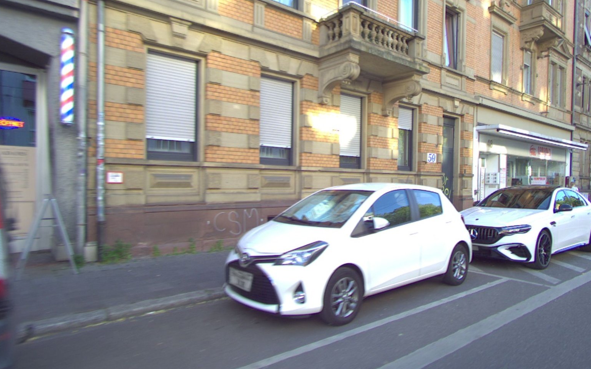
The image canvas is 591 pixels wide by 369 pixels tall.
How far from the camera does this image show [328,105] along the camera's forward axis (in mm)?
9692

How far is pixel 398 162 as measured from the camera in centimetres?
1240

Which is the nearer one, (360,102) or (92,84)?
(92,84)

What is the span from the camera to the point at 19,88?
8.80 m

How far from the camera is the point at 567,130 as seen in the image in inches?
781

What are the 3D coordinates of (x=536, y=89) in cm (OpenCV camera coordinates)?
(1131, -429, 1745)

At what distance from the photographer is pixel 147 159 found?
7004mm

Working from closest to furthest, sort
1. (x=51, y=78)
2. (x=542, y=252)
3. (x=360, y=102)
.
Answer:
(x=51, y=78) < (x=542, y=252) < (x=360, y=102)

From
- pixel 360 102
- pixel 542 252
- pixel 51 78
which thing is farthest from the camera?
pixel 360 102

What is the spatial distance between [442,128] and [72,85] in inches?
428

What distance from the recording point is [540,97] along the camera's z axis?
17718 mm

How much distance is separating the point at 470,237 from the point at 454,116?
29.7ft

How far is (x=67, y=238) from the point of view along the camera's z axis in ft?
18.7

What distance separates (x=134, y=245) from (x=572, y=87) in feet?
77.0

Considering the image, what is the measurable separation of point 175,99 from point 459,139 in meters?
10.5

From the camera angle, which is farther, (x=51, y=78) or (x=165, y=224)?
(x=165, y=224)

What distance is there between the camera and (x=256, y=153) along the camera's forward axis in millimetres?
8427

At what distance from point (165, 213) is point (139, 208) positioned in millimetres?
459

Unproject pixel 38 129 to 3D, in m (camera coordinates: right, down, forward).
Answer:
(-4.45, -0.91, 6.74)

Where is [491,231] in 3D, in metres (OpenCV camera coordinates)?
(3.47, 0.79, 6.59)

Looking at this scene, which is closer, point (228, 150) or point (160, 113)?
point (160, 113)

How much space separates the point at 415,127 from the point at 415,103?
0.74 m

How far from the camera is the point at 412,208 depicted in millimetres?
5084
